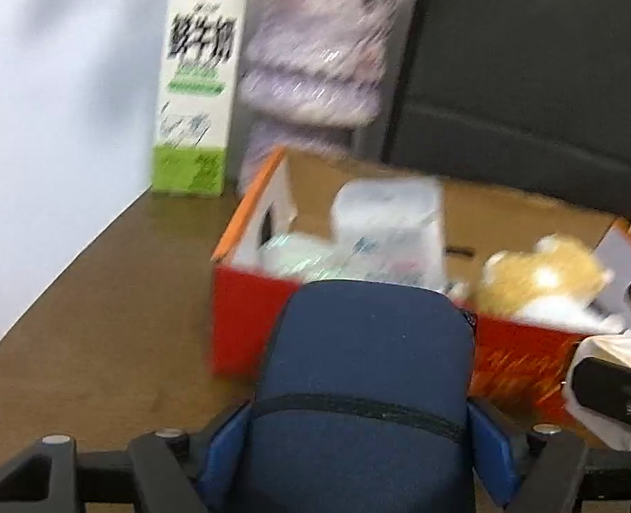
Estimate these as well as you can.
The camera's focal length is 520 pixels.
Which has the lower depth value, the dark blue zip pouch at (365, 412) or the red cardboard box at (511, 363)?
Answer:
It's the dark blue zip pouch.
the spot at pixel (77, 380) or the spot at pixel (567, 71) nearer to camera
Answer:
Pretty sure it's the spot at pixel (77, 380).
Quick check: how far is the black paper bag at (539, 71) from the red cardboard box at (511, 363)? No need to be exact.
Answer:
About 11 inches apart.
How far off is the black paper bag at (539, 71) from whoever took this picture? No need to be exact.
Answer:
Looks like 16 inches.
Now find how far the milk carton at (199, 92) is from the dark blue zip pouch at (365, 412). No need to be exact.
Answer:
I'd say 16 inches.
